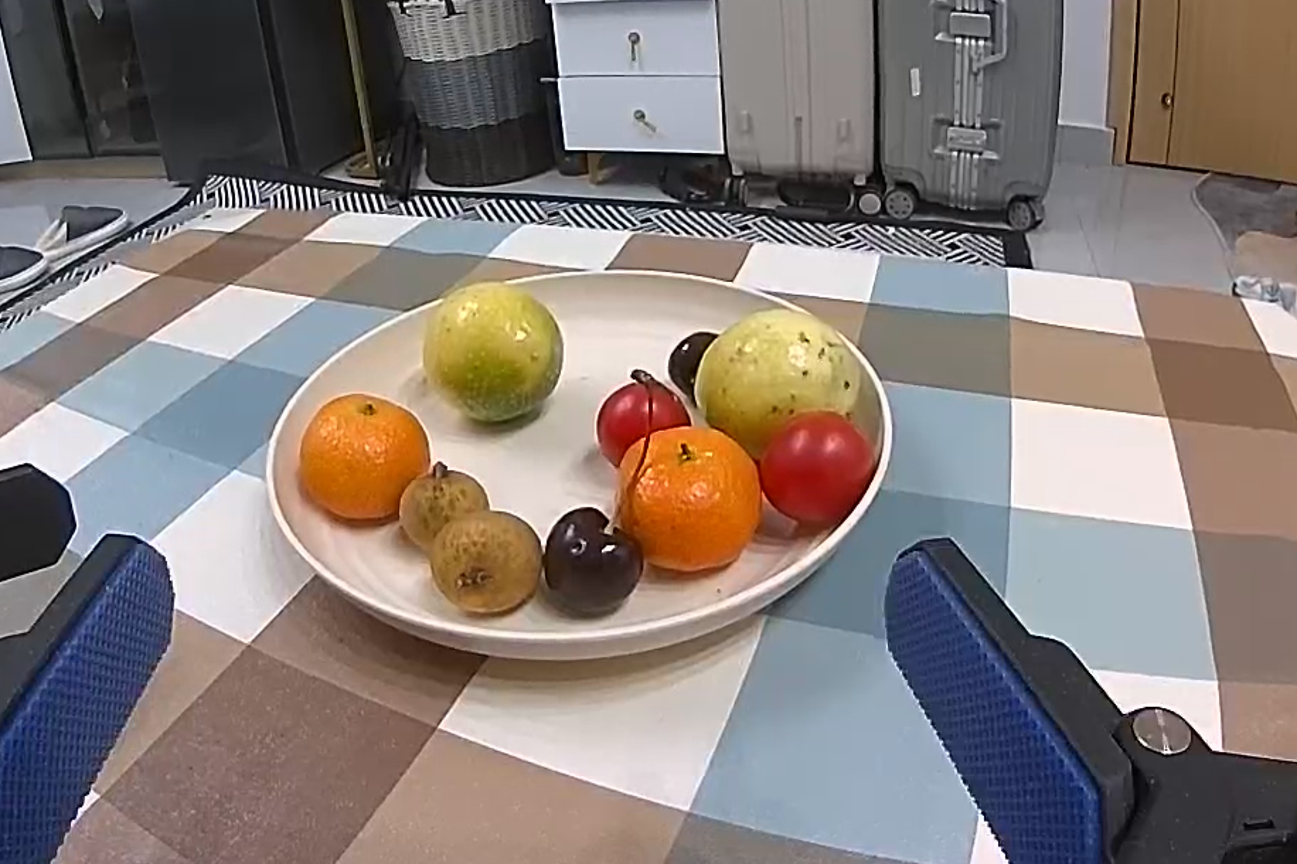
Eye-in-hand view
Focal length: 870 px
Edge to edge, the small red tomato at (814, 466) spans 3.0cm.
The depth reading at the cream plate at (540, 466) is 28.6cm.
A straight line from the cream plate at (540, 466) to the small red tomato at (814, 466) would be 9.7cm long.
